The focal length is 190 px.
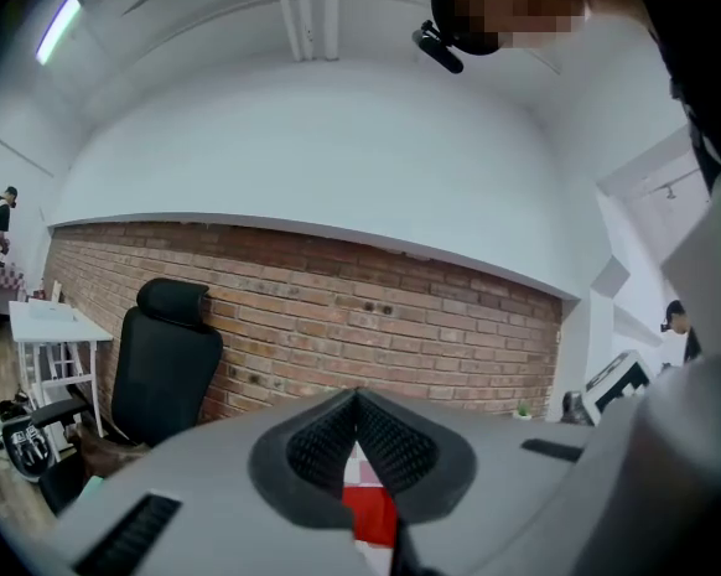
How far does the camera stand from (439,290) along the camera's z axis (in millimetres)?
732

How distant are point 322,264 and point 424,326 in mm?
461

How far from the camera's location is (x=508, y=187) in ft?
2.339

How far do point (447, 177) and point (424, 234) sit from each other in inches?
12.20

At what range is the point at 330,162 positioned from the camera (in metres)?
0.636

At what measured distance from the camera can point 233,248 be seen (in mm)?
685

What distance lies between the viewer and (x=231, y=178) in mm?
594

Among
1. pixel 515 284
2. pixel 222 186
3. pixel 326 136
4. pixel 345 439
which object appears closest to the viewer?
pixel 345 439

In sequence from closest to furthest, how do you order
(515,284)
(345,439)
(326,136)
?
(345,439) → (326,136) → (515,284)

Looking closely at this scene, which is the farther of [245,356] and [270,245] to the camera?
[270,245]

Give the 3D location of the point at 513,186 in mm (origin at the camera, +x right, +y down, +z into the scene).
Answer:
(750, -507, 720)

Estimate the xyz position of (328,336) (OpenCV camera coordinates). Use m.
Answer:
(-0.115, 0.177, 0.663)

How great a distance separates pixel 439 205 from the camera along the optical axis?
64.5 centimetres

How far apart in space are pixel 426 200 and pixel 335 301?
0.508 m

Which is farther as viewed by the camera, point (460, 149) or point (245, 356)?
point (460, 149)

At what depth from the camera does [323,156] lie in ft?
2.099

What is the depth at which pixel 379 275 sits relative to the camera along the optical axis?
0.719m

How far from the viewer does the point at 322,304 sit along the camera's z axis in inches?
26.81

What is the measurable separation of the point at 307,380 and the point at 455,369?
586 millimetres

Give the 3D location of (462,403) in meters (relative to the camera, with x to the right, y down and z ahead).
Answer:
(0.438, 0.482, 0.659)

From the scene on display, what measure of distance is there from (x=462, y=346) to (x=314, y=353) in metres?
0.596

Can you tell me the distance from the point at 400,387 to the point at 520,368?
2.080ft

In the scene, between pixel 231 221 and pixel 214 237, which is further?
pixel 214 237
